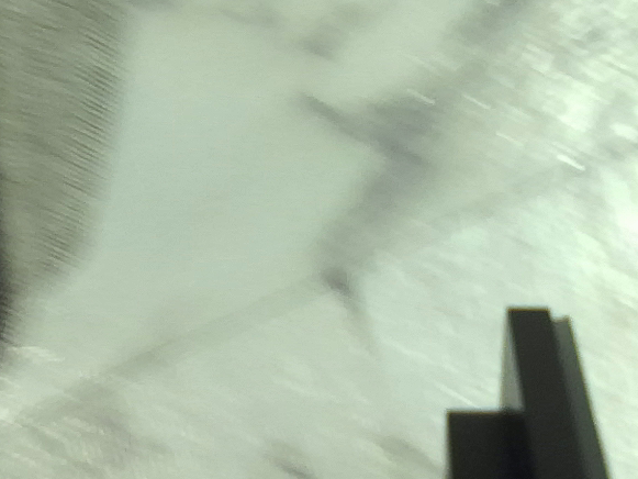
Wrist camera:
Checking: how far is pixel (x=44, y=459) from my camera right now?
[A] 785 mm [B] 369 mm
[B]
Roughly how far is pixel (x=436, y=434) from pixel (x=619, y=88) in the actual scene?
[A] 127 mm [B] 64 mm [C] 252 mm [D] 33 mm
[A]
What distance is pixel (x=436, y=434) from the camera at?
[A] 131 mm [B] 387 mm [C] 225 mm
[B]
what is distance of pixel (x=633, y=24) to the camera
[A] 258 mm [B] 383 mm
[B]
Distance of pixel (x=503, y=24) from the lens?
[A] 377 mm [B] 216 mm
[A]
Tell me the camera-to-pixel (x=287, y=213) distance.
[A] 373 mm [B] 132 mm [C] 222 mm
[A]
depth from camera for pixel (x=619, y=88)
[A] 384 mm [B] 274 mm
[A]
